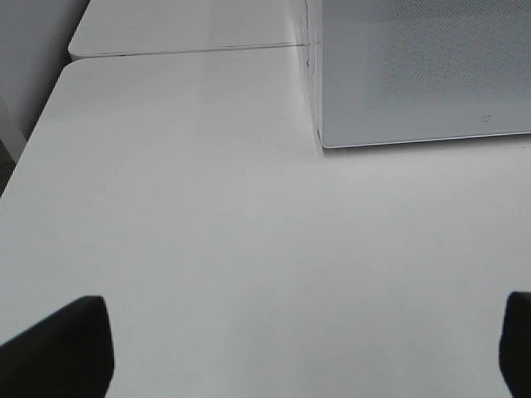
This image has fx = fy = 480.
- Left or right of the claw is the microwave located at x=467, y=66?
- right
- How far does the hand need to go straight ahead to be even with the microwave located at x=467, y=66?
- around 37.7cm
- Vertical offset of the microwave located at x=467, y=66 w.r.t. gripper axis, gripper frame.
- up by 2.8cm
